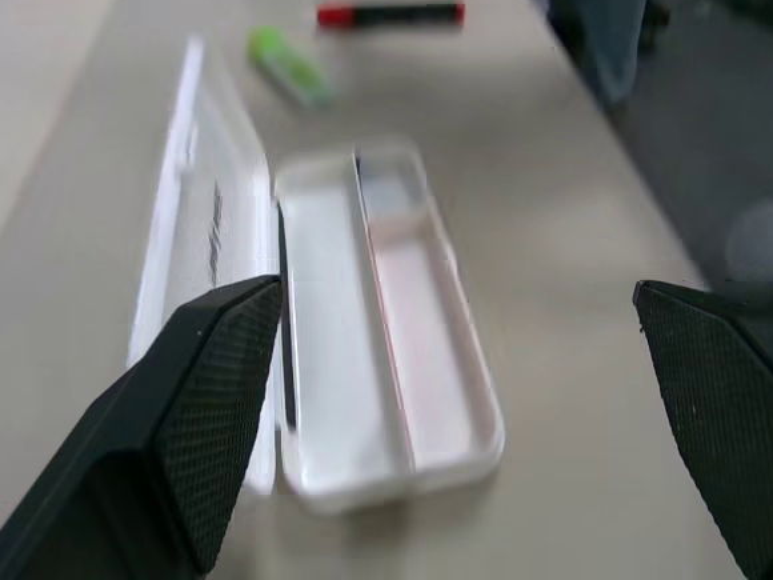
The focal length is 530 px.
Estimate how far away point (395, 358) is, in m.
0.201
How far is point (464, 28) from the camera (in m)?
0.363
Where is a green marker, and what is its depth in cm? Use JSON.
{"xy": [273, 56], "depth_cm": 34.4}
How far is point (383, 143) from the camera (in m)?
0.280
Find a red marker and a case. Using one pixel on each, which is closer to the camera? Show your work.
Red marker: pixel (344, 16), depth: about 36.7 cm
Case: pixel (383, 410), depth: about 18.8 cm
Comparison: 18.8 < 36.7
Closer: case
